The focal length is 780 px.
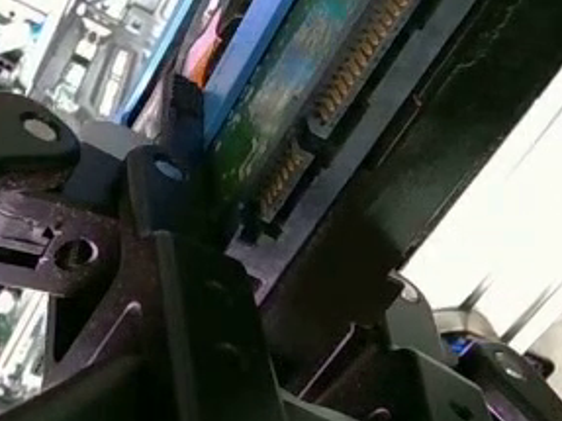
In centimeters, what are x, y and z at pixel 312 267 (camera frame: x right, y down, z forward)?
(0.4, 0.9, 11.9)

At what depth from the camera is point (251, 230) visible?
12.0 cm

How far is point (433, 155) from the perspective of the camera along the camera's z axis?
4.40 inches

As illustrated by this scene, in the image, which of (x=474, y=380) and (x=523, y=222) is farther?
(x=523, y=222)

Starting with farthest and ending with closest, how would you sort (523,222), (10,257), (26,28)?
(523,222) → (26,28) → (10,257)

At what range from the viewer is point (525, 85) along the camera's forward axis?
10.7 centimetres

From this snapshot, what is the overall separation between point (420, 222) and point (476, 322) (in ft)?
1.386

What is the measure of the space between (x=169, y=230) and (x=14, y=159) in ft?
0.077

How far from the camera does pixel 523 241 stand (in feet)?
1.645

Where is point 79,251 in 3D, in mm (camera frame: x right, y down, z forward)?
(-30, 6, 112)

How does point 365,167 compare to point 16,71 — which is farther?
point 16,71

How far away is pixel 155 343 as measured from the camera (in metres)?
0.085

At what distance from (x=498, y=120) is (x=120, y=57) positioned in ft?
1.074

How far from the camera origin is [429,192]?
0.115m

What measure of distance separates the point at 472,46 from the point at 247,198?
4.0cm

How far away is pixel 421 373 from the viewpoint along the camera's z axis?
0.347ft

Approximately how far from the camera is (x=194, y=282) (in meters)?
0.092

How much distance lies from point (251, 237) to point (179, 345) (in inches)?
1.58

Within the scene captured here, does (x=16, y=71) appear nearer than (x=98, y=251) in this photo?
No

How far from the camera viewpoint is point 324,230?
4.56 inches

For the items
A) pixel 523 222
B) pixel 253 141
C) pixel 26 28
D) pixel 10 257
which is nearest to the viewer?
pixel 10 257

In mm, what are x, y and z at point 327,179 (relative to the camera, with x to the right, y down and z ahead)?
(6, -5, 113)

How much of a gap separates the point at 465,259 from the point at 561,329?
344mm
